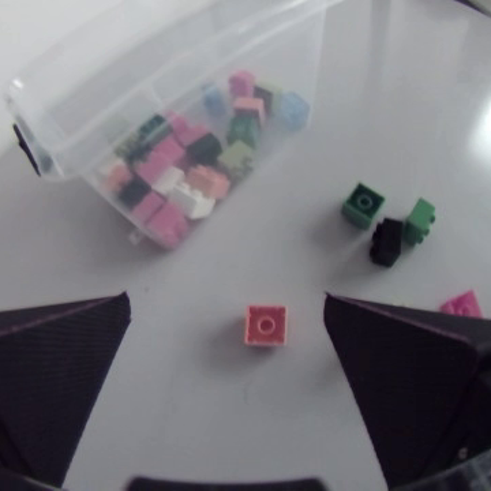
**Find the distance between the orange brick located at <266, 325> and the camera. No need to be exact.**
About 23 centimeters from the camera.

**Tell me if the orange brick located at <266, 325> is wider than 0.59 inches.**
yes

